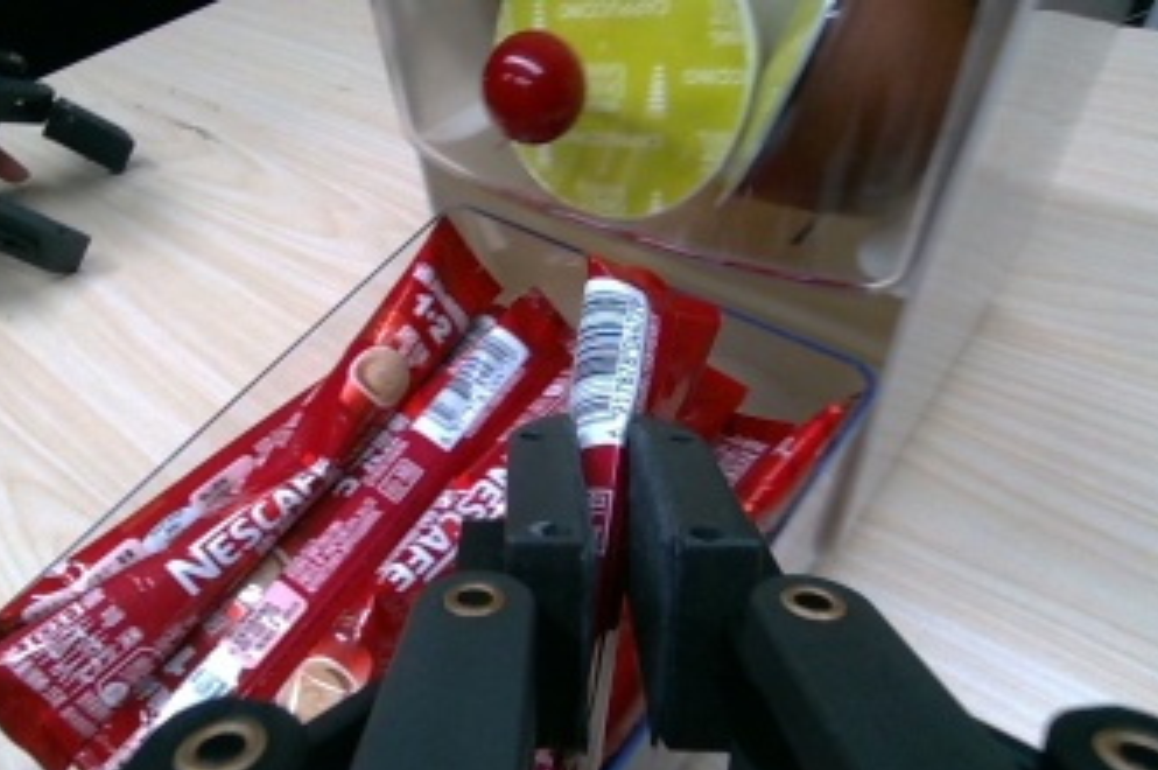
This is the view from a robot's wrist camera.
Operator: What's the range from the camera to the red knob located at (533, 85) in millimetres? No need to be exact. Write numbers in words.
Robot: One hundred nineteen millimetres.
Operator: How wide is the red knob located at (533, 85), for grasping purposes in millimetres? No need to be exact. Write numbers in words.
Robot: Seventeen millimetres.
